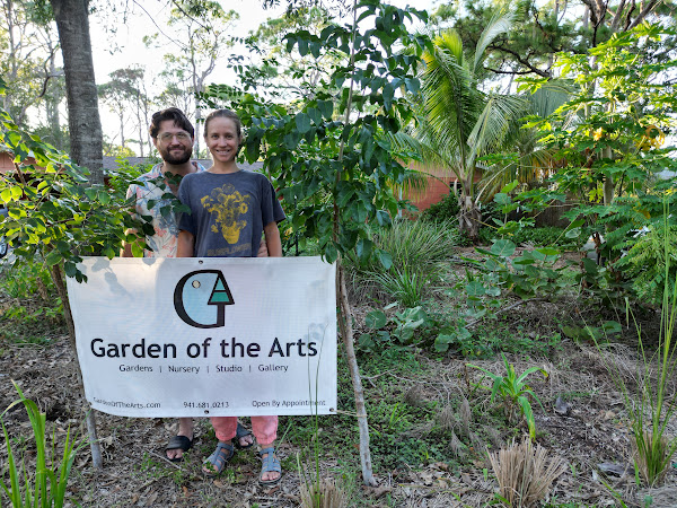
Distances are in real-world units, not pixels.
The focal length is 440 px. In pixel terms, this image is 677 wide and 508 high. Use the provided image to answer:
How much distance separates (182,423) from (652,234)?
10.1 ft

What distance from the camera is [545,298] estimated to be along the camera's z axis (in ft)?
12.3

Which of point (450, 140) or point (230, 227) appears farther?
point (450, 140)

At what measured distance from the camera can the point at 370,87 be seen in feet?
5.09

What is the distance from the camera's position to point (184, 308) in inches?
81.2

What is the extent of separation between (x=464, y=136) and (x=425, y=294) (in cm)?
556

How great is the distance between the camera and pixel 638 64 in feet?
11.8

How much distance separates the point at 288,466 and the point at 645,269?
278 centimetres

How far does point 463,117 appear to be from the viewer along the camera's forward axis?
29.3 feet

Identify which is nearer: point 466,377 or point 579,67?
point 466,377

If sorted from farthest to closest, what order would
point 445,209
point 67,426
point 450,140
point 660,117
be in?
point 445,209 > point 450,140 > point 660,117 > point 67,426

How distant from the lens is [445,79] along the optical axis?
8398 mm

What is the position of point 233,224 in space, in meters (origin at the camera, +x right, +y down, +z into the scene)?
(-0.50, -0.14, 2.08)

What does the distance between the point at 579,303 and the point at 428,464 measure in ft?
7.46

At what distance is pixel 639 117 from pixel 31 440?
4566mm

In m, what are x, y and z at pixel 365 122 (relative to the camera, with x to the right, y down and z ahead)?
(0.10, -0.49, 1.65)

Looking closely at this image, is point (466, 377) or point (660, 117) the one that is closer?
point (466, 377)

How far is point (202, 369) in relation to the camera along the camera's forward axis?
6.81 ft

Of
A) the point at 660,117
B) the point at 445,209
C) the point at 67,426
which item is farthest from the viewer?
the point at 445,209

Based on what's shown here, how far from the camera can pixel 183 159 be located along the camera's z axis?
2.24 metres

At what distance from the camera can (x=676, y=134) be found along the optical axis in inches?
173

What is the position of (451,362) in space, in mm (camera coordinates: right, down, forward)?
(822, 789, 3195)

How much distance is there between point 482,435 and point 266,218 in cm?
160
